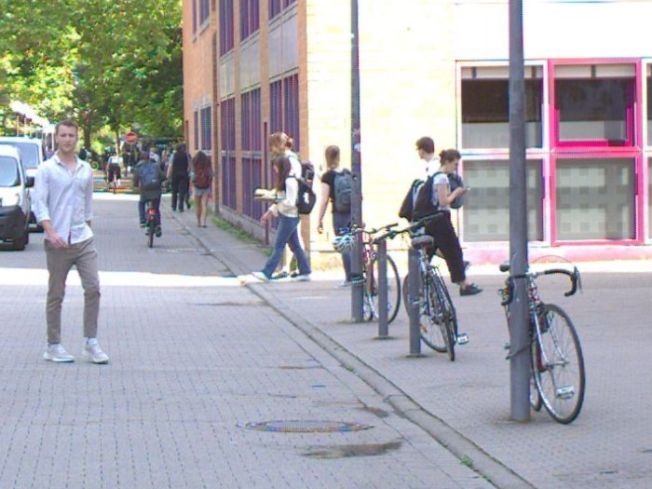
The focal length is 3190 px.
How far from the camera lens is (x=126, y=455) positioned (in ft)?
55.1

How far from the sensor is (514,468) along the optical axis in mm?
15855

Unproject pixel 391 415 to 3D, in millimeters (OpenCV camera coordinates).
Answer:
(399, 1036, 19438)

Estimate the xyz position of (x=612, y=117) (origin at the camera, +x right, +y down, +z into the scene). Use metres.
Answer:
(3.86, -1.70, 43.39)

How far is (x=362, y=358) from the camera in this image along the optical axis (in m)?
24.7

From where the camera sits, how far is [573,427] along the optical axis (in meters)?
17.8

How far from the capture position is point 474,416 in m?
18.9

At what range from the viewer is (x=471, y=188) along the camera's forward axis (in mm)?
35021

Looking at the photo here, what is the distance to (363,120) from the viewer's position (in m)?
43.0

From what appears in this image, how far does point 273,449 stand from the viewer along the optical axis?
1728 centimetres

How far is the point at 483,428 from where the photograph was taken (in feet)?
59.7

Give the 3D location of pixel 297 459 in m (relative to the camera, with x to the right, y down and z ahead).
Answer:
(-0.15, 1.11, 16.66)
